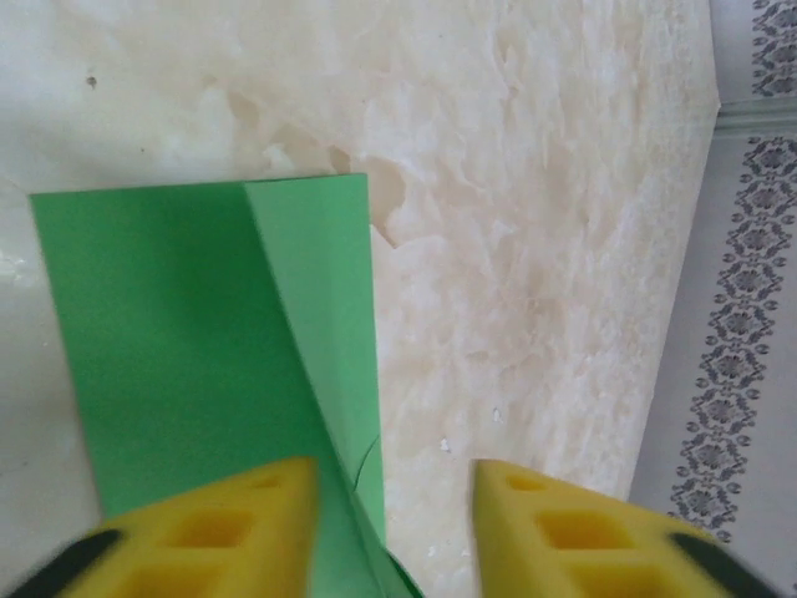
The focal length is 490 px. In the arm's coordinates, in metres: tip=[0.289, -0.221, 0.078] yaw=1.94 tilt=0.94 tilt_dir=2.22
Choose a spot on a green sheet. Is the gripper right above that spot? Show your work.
Green sheet: pixel (214, 304)
Where the gripper would land: (219, 403)
Offset right in the image ~ 0.001 m
Offset up in the image ~ 0.027 m
Image right, in the arm's axes = (cos(yaw), sin(yaw)) = (cos(1.94), sin(1.94)) = (-0.361, 0.933)
Image up, in the arm's axes = (-sin(yaw), cos(yaw)) = (-0.933, -0.361)
Move = offset right * image right + offset up * image up = 0.001 * (-0.361, 0.933) + 0.027 * (-0.933, -0.361) = (-0.026, -0.009) m
Goal = tip + move = (0.289, -0.221) + (-0.026, -0.009) = (0.263, -0.230) m
Length of the move = sqrt((-0.026)**2 + (-0.009)**2) = 0.028 m
Lined up (within 0.02 m)? 0.028 >= 0.02, so no
